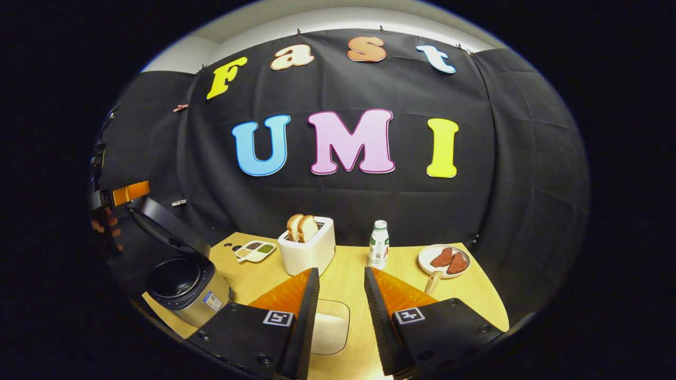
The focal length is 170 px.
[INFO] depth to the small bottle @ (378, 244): 475 mm
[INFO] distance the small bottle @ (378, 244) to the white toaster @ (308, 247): 206 mm
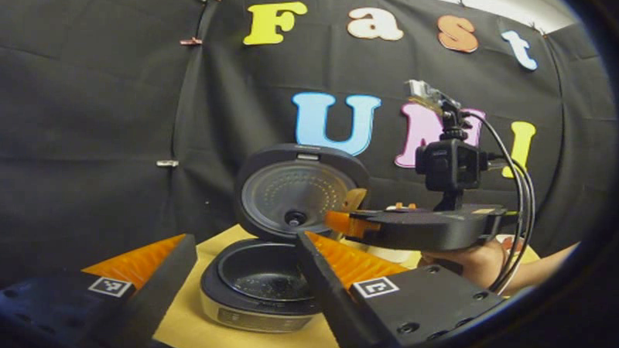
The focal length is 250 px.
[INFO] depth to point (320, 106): 895 mm
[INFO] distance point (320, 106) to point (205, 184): 622 mm
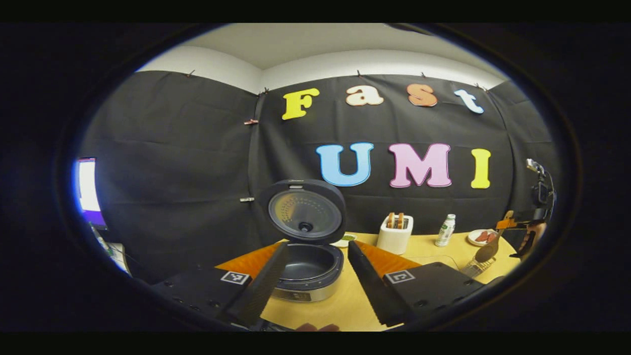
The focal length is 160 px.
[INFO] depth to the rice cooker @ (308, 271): 427 mm
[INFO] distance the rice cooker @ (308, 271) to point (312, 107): 953 mm
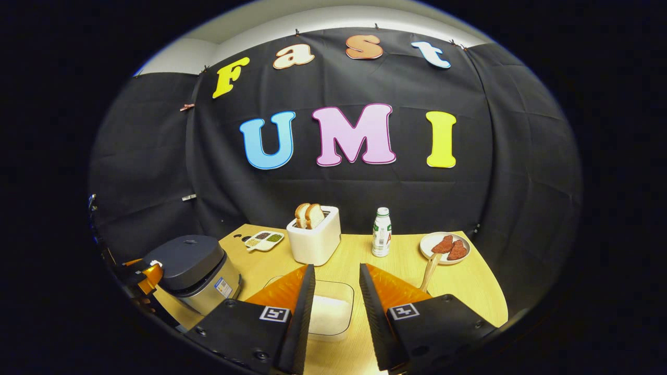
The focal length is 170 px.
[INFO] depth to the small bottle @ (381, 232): 499 mm
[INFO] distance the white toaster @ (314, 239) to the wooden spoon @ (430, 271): 328 mm
